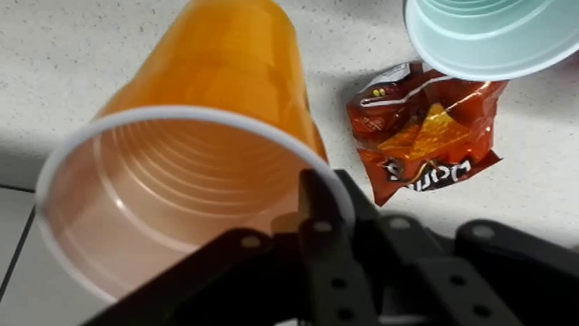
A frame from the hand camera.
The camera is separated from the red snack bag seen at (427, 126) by 0.38 m.
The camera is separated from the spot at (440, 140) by 0.39 m.
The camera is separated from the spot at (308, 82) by 0.42 m.
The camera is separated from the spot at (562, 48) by 0.26 m.
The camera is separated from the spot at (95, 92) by 0.42 m.
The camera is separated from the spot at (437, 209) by 0.53 m.
